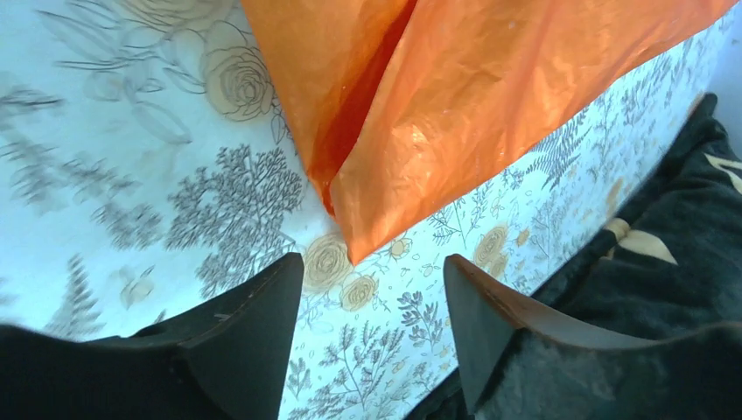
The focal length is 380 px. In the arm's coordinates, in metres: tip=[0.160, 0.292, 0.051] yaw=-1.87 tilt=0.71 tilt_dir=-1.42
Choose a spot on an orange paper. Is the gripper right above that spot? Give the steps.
Orange paper: at (426, 85)
Going straight down, the gripper lands at: (309, 206)
Offset right in the image: about 0.053 m
Offset up in the image: about 0.053 m
Image right, in the arm's axes = (cos(yaw), sin(yaw)) = (cos(-1.87), sin(-1.87)) = (-0.295, -0.956)
Image up, in the arm's axes = (-sin(yaw), cos(yaw)) = (0.956, -0.295)
Move = offset right * image right + offset up * image up = 0.053 * (-0.295, -0.956) + 0.053 * (0.956, -0.295) = (0.035, -0.066) m
New position = tip + move = (0.160, 0.292) + (0.035, -0.066) = (0.195, 0.226) m
Length of the move = sqrt(0.035^2 + (-0.066)^2) = 0.075 m
Lined up (within 0.02 m)? 0.075 >= 0.02, so no
